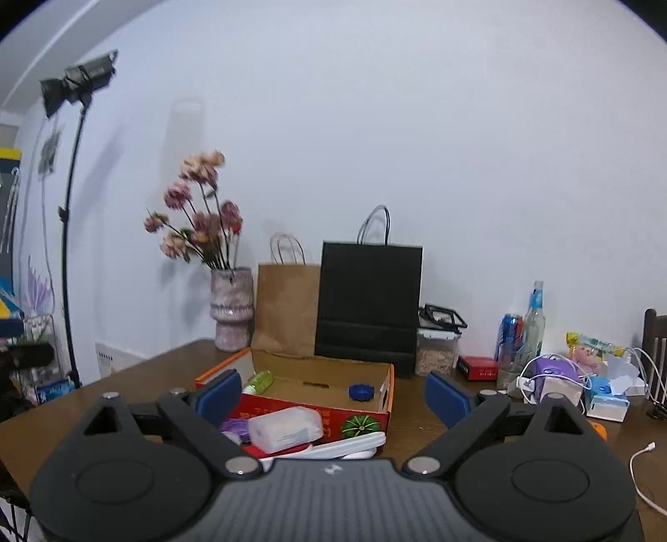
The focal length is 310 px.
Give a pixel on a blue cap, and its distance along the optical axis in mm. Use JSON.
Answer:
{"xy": [360, 392], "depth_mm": 610}

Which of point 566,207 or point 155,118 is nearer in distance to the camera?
point 566,207

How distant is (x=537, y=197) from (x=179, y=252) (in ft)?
3.331

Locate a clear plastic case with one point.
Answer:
(286, 428)

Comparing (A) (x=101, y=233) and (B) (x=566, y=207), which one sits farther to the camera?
(A) (x=101, y=233)

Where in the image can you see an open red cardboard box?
(316,410)

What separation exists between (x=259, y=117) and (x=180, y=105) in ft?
1.345

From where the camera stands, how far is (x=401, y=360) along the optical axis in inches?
29.24

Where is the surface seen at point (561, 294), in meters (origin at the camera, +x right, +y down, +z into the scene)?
(0.650, -0.021, 0.717)

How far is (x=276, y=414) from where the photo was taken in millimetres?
397

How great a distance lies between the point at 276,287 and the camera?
870 millimetres

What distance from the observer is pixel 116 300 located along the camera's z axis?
3.709ft

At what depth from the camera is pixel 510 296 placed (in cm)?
76.2

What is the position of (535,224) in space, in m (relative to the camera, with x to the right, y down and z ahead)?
(0.558, -0.214, 0.714)

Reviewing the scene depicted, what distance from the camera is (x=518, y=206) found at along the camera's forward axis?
0.721m

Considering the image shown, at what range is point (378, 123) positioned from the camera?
78.5cm

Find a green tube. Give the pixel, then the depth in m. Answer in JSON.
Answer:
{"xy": [259, 382], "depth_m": 0.626}

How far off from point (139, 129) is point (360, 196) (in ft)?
3.430

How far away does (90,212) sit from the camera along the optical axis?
112.9cm

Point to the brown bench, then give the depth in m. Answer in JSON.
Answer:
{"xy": [417, 421], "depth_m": 0.527}

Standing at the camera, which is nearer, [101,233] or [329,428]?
[329,428]

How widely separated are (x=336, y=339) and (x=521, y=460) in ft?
2.407
